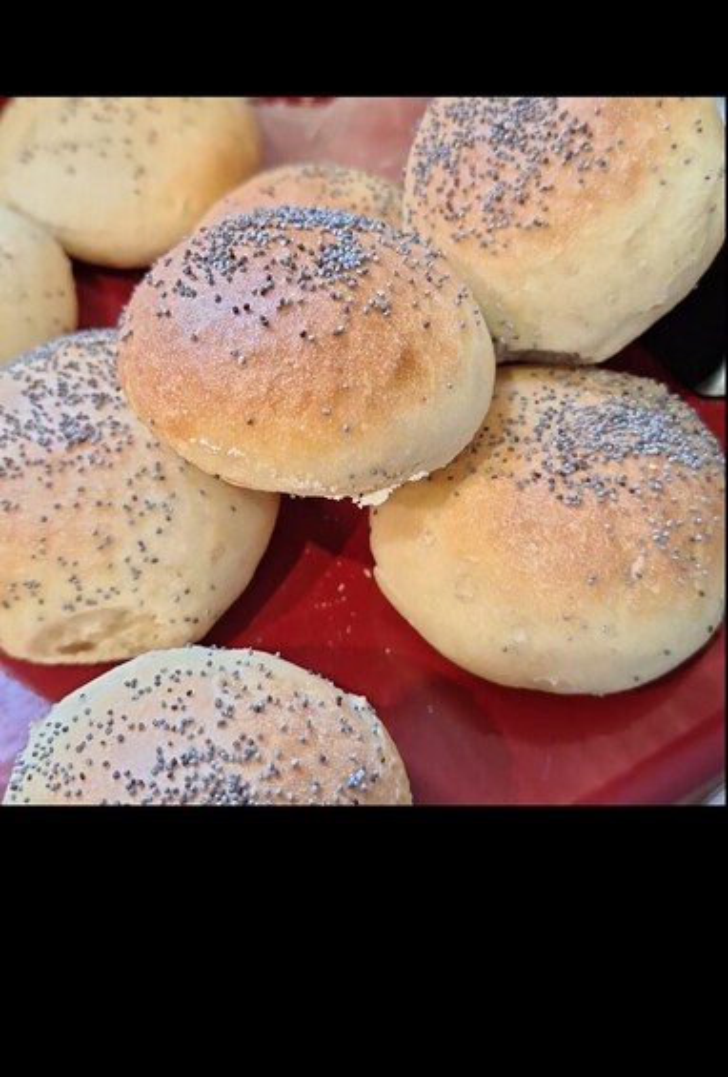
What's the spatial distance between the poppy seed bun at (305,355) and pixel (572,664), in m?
Around 0.101 m
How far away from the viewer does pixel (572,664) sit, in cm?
Around 37.1 cm
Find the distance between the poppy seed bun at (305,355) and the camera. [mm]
Around 335 mm
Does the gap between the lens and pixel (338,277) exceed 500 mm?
No
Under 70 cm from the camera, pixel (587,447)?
Yes
